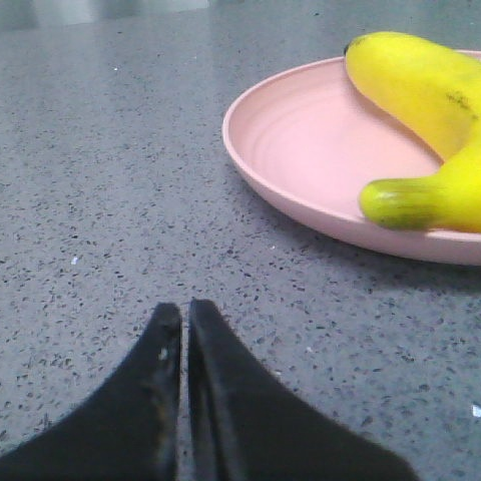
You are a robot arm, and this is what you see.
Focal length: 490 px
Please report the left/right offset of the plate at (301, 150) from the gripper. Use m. Right by 0.070 m
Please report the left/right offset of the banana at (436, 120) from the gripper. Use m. Right by 0.122 m
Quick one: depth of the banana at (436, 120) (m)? 0.234 m
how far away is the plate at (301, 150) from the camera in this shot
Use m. 0.277 m
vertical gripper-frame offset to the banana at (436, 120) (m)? Up by 0.034 m
